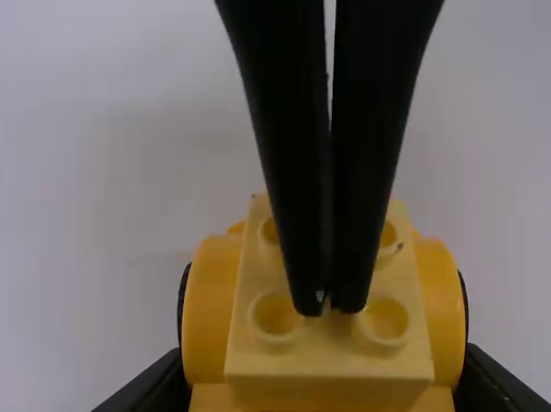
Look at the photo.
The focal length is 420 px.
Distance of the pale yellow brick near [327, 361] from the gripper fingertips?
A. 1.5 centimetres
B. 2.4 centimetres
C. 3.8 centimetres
C.
